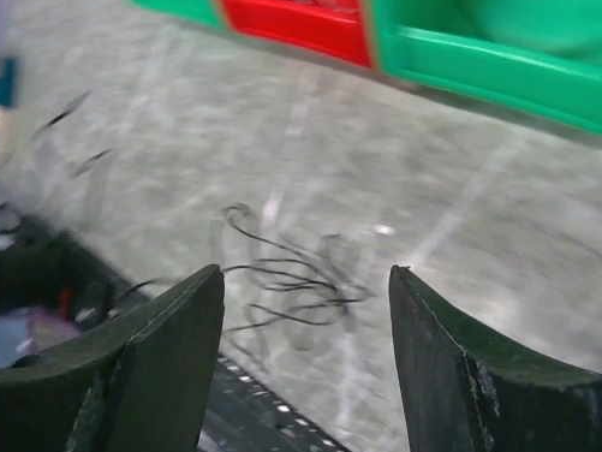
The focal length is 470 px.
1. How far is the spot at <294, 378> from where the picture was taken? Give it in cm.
about 31.2cm
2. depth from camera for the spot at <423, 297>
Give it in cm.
about 11.2cm
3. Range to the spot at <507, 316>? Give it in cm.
about 22.8cm
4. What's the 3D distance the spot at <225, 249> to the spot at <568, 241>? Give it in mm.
about 229mm
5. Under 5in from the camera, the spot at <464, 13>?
no
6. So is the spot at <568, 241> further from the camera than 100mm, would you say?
yes
